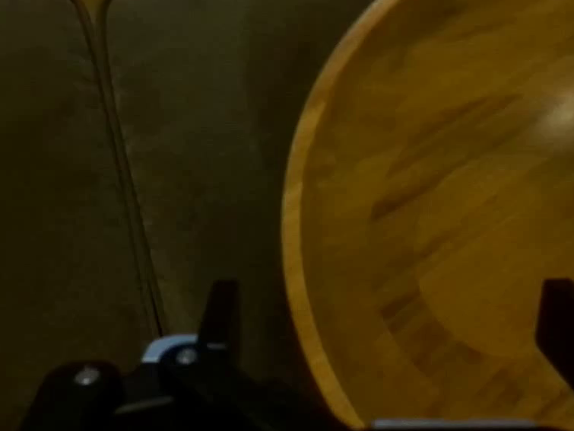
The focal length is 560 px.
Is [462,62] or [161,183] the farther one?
[161,183]

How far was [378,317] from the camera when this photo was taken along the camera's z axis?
287 millimetres

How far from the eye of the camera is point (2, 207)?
1.071 feet

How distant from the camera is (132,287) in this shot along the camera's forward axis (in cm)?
33.3

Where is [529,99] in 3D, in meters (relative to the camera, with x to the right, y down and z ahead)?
(0.139, -0.066, 0.321)

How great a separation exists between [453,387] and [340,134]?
5.78 inches

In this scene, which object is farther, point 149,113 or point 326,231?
point 149,113

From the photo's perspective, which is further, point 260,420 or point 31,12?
point 31,12

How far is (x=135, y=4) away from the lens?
0.354 metres

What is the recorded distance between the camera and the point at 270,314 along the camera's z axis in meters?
0.340

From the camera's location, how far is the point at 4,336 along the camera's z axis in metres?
0.319

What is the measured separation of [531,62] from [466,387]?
18.0 centimetres

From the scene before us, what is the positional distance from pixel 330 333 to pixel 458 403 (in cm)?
10.4

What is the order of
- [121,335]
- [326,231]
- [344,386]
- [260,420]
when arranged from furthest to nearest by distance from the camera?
[121,335] > [326,231] > [344,386] > [260,420]

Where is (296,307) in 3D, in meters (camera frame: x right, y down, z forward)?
(0.003, 0.034, 0.206)

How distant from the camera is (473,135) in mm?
326

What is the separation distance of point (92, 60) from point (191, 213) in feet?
0.371

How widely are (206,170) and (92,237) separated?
7.9 centimetres

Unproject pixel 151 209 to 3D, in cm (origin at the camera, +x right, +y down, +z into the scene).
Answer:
(-8.2, -0.3, 33.9)

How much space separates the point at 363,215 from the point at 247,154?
0.091m

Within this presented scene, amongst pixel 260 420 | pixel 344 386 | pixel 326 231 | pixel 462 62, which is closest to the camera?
pixel 260 420

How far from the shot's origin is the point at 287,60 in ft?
1.170

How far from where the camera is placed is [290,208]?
21.3cm
